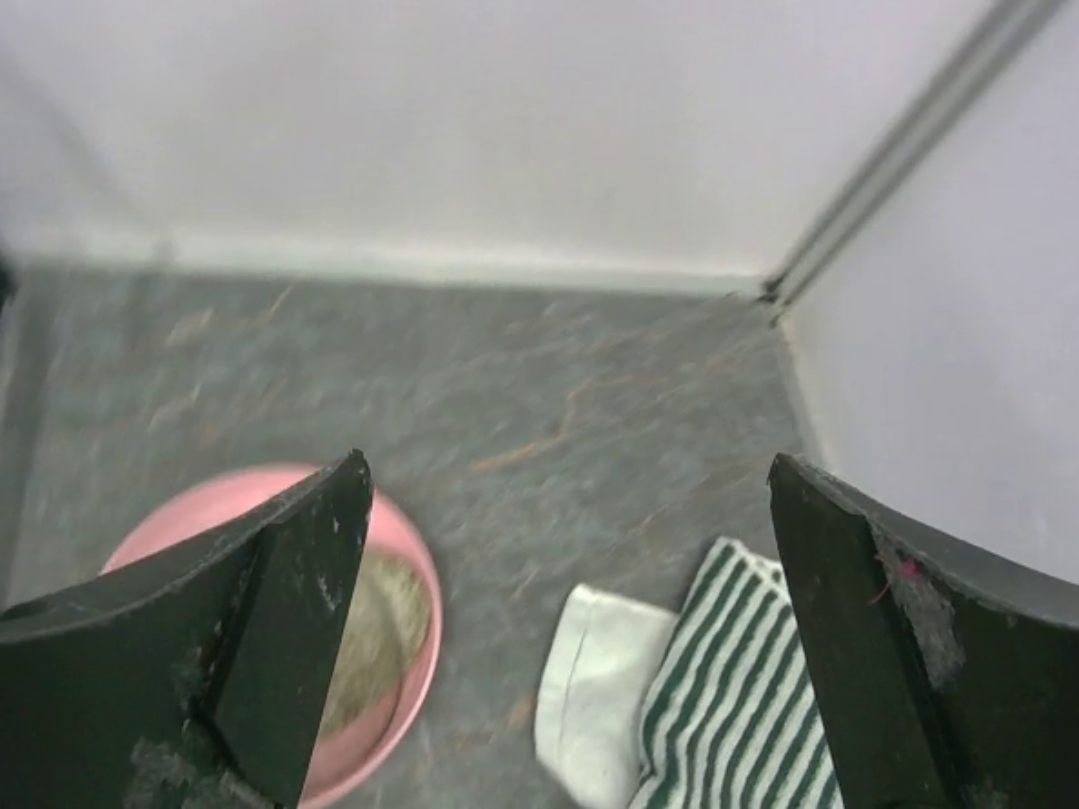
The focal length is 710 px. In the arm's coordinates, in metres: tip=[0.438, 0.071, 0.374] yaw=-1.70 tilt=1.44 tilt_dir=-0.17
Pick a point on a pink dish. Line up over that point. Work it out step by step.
Pink dish: at (349, 755)
Spot straight below the gripper: (436, 706)
Offset right in the image ≈ -0.047 m
Offset up in the image ≈ -0.029 m
Image right, in the arm's axes = (cos(yaw), sin(yaw)) = (cos(-1.70), sin(-1.70)) = (-0.129, -0.992)
Image up, in the arm's axes = (-sin(yaw), cos(yaw)) = (0.992, -0.129)
Move = offset right * image right + offset up * image up = -0.047 * (-0.129, -0.992) + (-0.029) * (0.992, -0.129) = (-0.023, 0.050) m
Goal = tip + move = (0.438, 0.071) + (-0.023, 0.050) = (0.415, 0.121) m
Distance to move = sqrt((-0.023)^2 + 0.050^2) = 0.055 m
Lined up already (within 0.02 m)? 0.055 >= 0.02, so no
